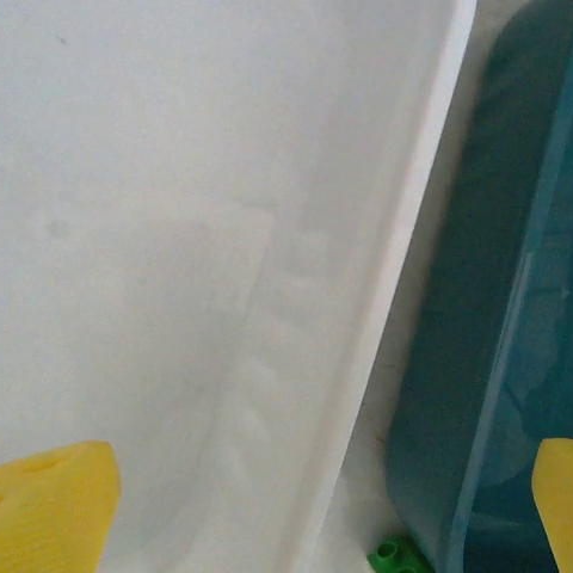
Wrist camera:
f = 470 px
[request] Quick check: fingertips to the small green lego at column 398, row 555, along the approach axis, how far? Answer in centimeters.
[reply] The small green lego at column 398, row 555: 5.3 centimeters.
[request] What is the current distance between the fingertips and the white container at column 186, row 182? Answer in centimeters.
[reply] My estimate: 10.2 centimeters.
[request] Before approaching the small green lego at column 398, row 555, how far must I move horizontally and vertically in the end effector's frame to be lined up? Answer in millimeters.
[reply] It's 30 millimeters to the right and 107 millimeters down.
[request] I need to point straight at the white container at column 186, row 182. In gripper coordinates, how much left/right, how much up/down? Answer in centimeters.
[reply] The in-plane displacement from the gripper axis to the white container at column 186, row 182 amounts to 4.4 centimeters to the left and 3.7 centimeters up.
